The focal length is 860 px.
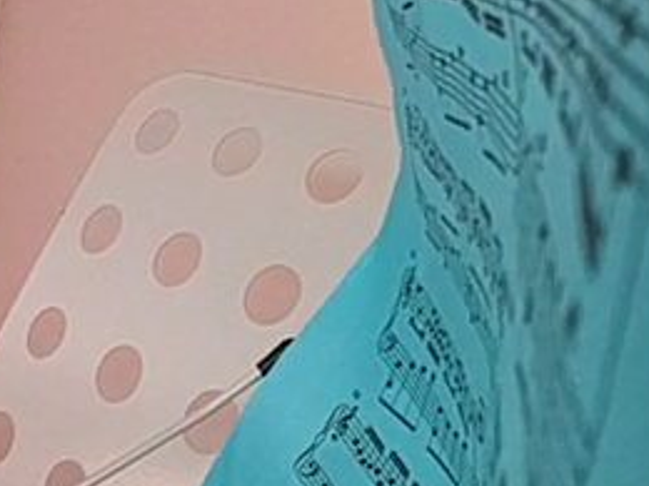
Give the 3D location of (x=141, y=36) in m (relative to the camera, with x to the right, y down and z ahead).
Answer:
(-0.170, -0.185, 0.756)

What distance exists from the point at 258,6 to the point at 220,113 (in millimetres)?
407

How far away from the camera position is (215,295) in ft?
0.897

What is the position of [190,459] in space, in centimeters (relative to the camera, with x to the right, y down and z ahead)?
(-4.1, 6.5, 25.1)

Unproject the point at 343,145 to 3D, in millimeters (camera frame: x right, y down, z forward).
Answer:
(6, -31, 275)

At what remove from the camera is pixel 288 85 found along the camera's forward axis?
67.2cm

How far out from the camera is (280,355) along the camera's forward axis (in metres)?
0.249

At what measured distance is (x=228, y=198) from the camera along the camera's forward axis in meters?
0.289

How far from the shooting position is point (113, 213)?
12.31 inches

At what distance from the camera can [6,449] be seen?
288 mm

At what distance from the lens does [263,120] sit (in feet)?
0.974

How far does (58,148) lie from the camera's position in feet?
2.668

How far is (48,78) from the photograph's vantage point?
822 millimetres
